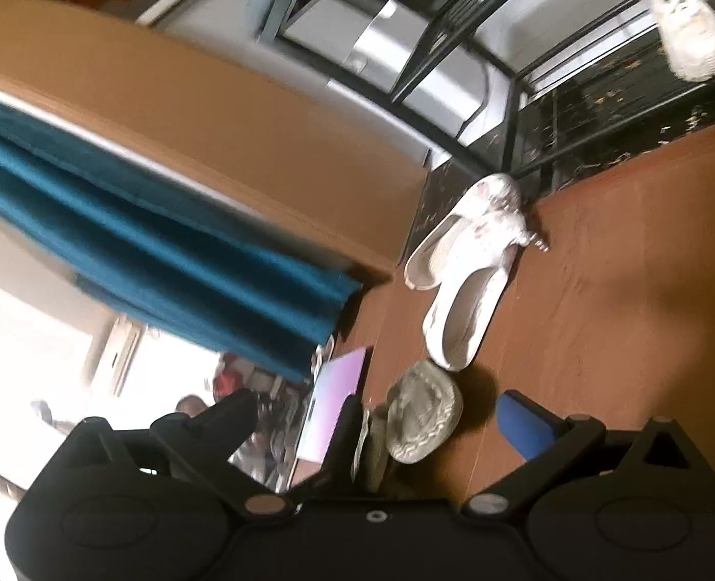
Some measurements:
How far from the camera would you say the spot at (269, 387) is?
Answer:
Looks like 249.5 cm.
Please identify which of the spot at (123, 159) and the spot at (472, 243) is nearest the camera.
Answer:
The nearer one is the spot at (472, 243).
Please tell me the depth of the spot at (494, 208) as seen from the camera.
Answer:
It's 46.6 cm away.
